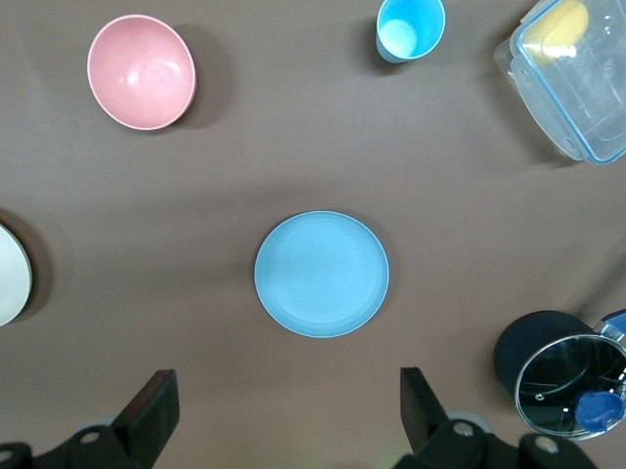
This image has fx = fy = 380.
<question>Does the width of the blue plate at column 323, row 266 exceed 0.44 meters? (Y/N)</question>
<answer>N.</answer>
